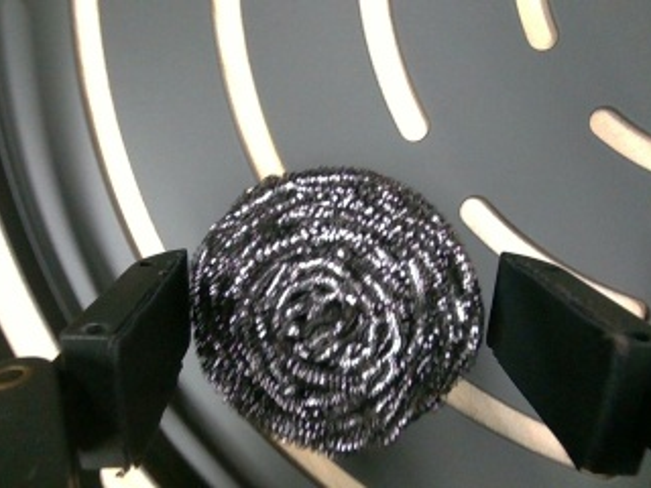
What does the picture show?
A round steel scourer sits between two black gripper fingers on a dark grey slotted surface.

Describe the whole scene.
A shiny, coiled metal scrubber is in the middle of the view, with a black gripper finger on each side. Beneath it is a smooth dark grey surface with curved slots, through which a pale tan surface shows. A raised, ridged edge curves along the left side.

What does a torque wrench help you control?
How tightly a bolt is turned

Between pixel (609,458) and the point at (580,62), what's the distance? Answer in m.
0.099

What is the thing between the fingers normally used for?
Scrubbing dirty pots and pans

